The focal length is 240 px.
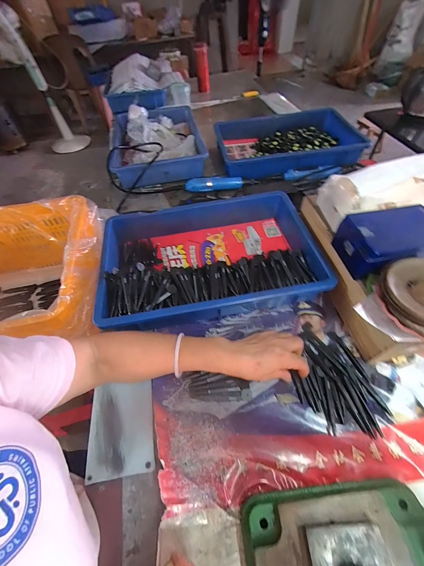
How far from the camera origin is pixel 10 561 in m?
0.174

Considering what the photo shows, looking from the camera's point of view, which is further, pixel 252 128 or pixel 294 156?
pixel 252 128

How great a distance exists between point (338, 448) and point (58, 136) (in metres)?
2.601

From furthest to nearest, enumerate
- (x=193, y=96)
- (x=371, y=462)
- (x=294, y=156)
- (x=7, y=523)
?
(x=193, y=96) > (x=294, y=156) > (x=371, y=462) > (x=7, y=523)

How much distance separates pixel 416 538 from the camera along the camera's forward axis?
0.897ft

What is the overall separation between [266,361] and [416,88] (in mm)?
1467

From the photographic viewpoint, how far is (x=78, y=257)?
0.475 meters

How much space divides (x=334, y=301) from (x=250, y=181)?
0.426 m

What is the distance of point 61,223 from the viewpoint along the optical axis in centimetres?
61.8

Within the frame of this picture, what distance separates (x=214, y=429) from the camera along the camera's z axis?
0.364 meters

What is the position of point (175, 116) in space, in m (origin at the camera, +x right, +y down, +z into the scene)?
(-0.138, -0.638, 0.925)

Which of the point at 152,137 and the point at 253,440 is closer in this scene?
the point at 253,440

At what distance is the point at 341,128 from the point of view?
0.826 meters

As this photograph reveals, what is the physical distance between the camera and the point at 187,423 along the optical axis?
37.5cm

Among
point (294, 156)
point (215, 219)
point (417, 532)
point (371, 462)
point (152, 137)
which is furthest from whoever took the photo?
point (152, 137)

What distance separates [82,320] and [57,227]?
0.317m

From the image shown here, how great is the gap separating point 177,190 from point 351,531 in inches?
29.37

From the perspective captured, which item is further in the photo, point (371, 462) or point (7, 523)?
point (371, 462)

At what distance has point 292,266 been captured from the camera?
0.493 meters

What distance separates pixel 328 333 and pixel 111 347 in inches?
14.89

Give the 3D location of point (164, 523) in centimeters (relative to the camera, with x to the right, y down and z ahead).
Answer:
(-5.8, 29.4, 29.5)

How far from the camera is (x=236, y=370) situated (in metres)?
0.347

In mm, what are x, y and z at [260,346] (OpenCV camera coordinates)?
(73, 95, 361)
